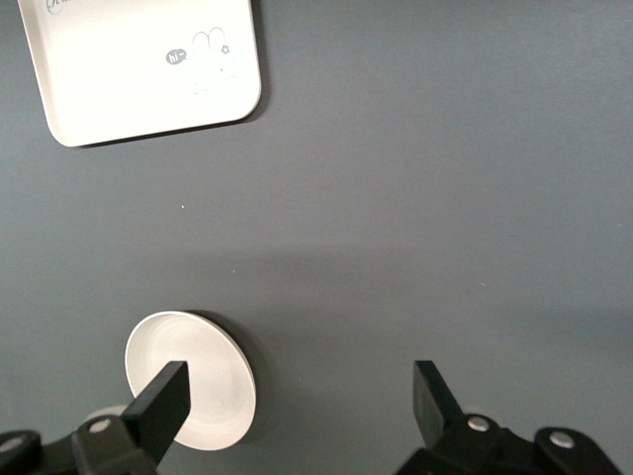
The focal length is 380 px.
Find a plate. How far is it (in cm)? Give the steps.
Location: (168, 336)
Opposite edges: (140, 322), (244, 433)
Size in pixels = √((244 - 140)² + (433 - 322)²) = 152 px
Actual size ≈ 19.8 cm
Distance from the camera = focal length · actual size / size in pixels = 380 · 19.8 / 152 = 49.5 cm
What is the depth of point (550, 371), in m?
0.38
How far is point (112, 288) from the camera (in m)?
0.54
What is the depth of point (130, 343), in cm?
51.6
